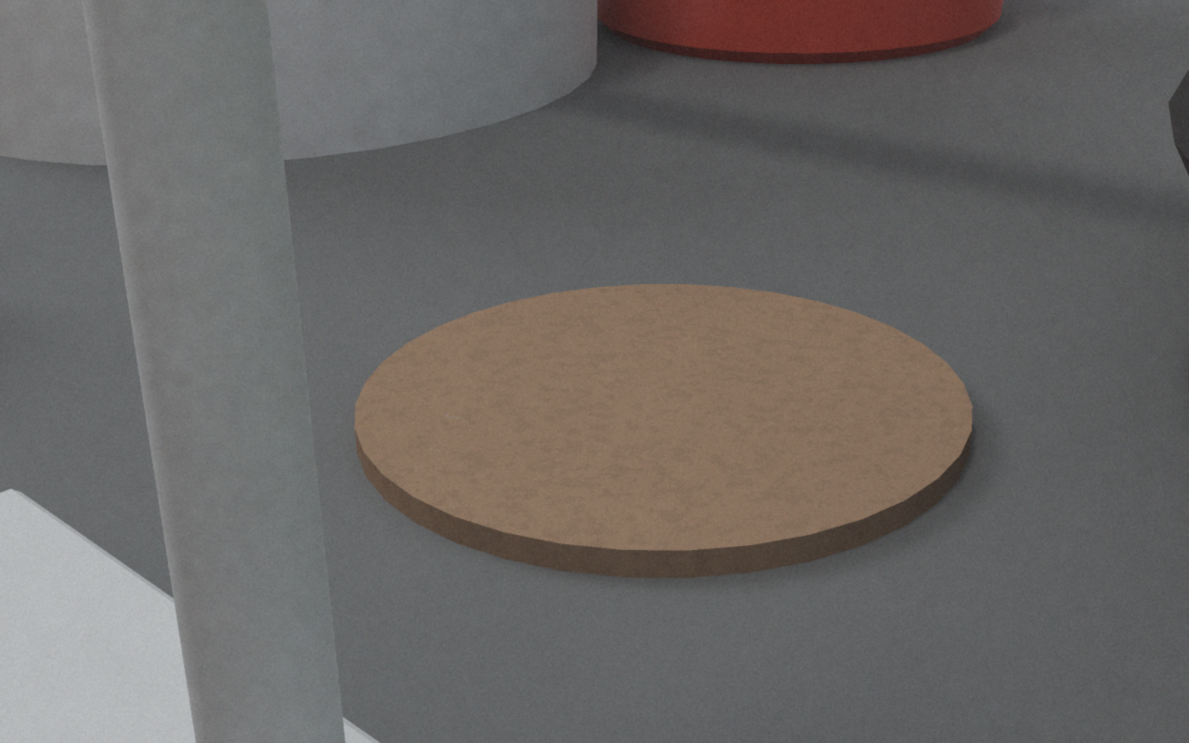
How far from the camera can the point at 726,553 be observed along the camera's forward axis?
0.198 metres

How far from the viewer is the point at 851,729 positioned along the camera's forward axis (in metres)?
0.170

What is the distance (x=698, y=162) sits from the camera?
0.362 meters

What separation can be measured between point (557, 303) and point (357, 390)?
4.1cm

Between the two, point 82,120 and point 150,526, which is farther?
point 82,120

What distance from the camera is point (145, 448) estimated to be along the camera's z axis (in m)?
0.235

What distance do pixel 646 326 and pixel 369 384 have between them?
0.158 feet

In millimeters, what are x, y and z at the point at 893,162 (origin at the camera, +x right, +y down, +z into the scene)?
(67, -47, 358)

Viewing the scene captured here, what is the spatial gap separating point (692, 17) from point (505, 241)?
157 millimetres

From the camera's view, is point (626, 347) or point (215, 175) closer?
point (215, 175)

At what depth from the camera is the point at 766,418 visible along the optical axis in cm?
23.1

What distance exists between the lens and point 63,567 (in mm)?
181

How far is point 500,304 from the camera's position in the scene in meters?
0.285

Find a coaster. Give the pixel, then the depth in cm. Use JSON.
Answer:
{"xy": [663, 430], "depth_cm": 22.8}

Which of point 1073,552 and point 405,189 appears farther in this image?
point 405,189

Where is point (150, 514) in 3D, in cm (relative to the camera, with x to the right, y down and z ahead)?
(-6.1, 2.0, 21.7)

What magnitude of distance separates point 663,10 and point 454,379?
0.771ft

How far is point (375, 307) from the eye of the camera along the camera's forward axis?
28.4cm
